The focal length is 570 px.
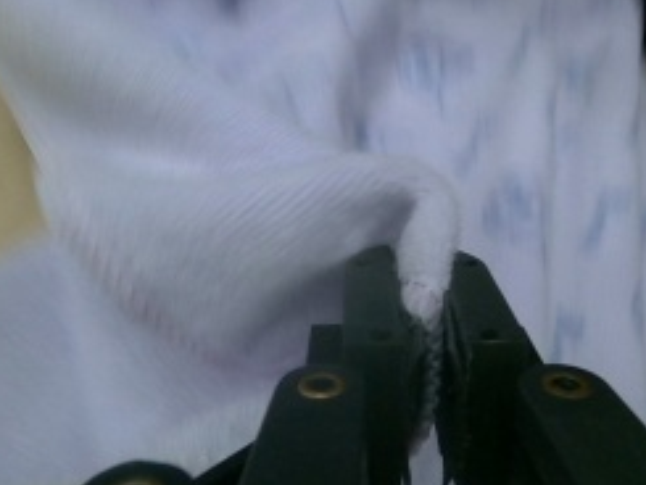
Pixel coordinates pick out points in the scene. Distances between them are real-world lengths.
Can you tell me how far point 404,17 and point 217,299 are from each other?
152mm

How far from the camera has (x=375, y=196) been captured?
12.2 centimetres

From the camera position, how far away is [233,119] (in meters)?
0.170

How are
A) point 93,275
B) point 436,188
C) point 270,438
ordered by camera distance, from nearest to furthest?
point 270,438 < point 436,188 < point 93,275

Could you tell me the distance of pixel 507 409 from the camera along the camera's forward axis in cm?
7.5

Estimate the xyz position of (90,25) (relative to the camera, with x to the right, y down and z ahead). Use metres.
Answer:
(-0.068, -0.064, 0.175)

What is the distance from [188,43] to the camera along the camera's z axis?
20.0 cm

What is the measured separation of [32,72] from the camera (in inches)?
6.90

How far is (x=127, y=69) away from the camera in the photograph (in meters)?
0.171

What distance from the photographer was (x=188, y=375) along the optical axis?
0.149m

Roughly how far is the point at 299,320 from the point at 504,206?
9.4cm

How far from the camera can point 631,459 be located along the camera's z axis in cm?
5.6

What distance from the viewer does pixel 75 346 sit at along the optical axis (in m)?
0.154

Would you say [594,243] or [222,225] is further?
[594,243]

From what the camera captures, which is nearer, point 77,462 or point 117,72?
point 77,462

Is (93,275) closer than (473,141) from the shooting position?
Yes

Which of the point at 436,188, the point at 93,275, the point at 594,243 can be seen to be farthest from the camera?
the point at 594,243

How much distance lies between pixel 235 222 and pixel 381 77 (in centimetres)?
11.1

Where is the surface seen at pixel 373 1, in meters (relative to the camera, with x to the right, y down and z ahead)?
(0.019, -0.091, 0.218)

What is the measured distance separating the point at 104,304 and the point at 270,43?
0.349ft

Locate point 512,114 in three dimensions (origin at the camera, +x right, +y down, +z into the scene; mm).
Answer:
(76, -51, 225)

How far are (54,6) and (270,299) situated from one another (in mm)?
113
